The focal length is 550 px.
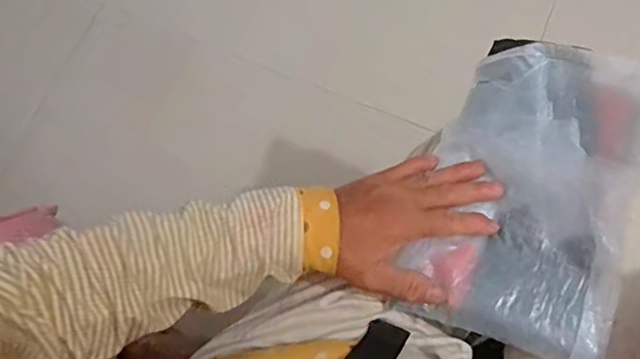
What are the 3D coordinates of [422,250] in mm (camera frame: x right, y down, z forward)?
(83, 56, 437)

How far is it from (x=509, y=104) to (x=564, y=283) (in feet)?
0.485

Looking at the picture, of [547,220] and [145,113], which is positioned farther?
[145,113]

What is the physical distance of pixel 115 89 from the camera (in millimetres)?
1267

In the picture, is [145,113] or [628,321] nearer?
[628,321]

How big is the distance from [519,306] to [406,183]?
12.8 centimetres

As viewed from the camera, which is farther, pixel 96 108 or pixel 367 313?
pixel 96 108

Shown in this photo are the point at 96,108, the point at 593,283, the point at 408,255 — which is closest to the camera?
the point at 593,283

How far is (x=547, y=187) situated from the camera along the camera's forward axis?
0.417m

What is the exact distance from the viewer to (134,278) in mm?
379

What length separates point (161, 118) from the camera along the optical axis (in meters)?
1.343

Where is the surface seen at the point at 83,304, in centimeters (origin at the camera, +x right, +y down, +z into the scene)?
(-14.1, 7.5, 36.4)

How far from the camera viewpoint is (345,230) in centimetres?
41.9

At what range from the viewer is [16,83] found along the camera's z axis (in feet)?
3.922

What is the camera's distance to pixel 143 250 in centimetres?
38.5

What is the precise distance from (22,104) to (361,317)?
1056mm

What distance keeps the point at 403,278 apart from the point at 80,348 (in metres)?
0.213

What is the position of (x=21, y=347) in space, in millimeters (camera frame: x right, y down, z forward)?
(-156, 89, 326)

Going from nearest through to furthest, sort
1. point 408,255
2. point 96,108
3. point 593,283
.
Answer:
point 593,283 < point 408,255 < point 96,108

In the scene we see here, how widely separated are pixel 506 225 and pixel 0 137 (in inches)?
44.78

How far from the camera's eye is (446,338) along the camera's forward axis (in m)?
0.443

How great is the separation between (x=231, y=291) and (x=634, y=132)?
1.067 feet

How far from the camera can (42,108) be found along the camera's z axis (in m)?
1.238
